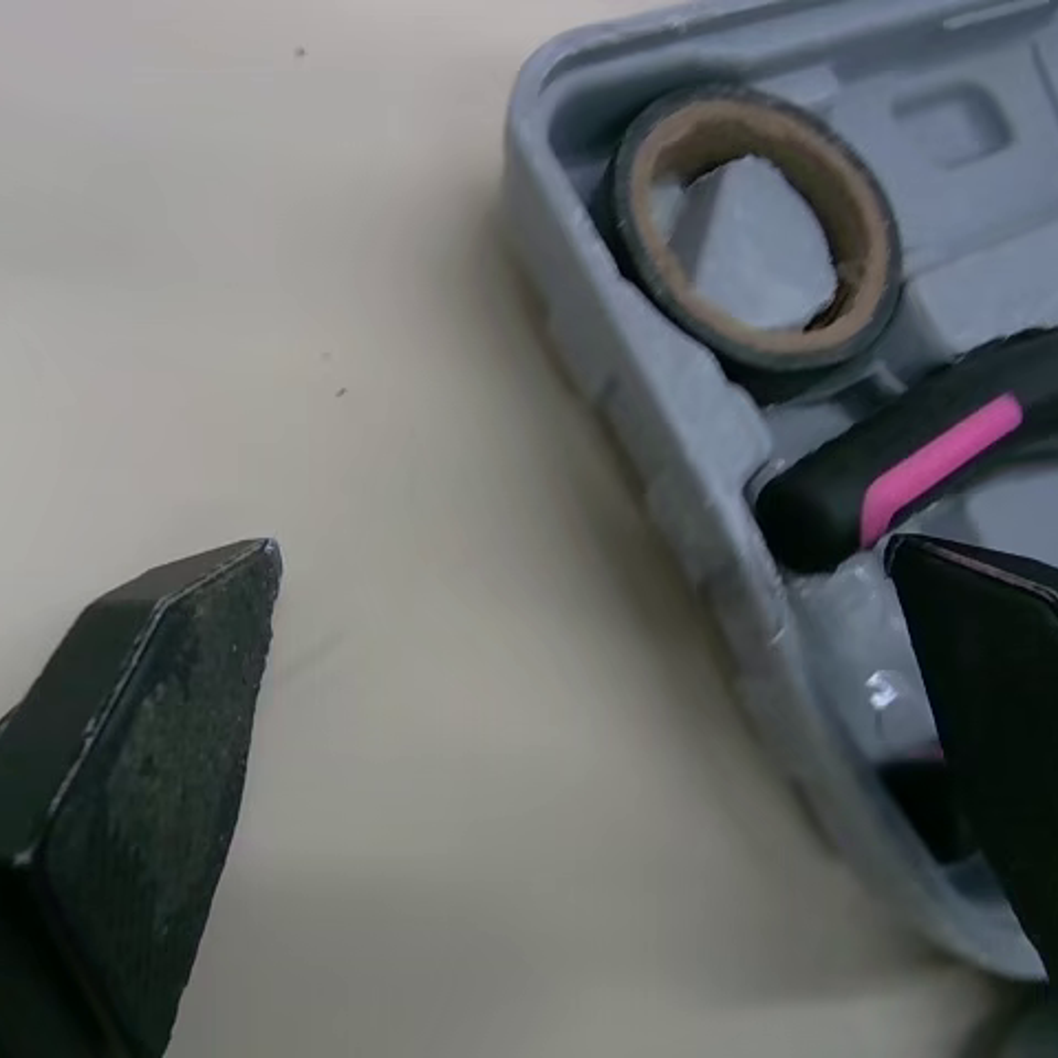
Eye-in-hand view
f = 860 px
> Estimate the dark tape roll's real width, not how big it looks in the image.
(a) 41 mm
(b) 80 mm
(a) 41 mm
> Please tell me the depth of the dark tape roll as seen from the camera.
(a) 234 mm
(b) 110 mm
(b) 110 mm
